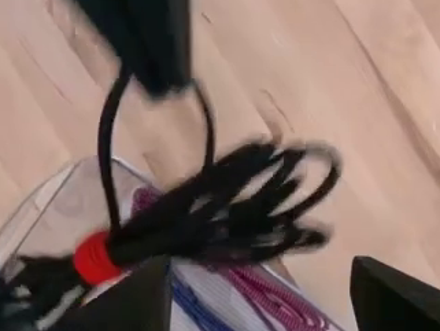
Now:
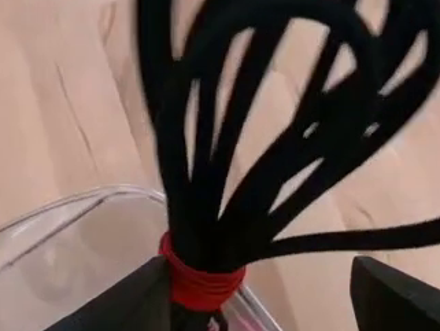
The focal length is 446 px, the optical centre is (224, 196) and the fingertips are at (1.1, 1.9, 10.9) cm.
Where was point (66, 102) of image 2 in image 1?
[40, 70]
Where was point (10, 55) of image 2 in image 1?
out of view
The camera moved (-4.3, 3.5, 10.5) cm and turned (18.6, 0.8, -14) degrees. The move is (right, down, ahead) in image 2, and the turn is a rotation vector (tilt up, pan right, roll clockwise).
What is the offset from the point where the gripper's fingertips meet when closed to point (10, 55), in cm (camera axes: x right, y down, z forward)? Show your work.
Same point in image 1: out of view, so can't triangulate
Depth by eye ~ 26.5 cm
Right of the camera ~ -12.9 cm
Down from the camera ~ -8.4 cm
Offset = (right, down, depth) - fingertips = (-12.9, -8.4, 26.5) - (1.1, 1.9, 10.9) = (-14.0, -10.3, 15.6) cm
Between the fingers? no
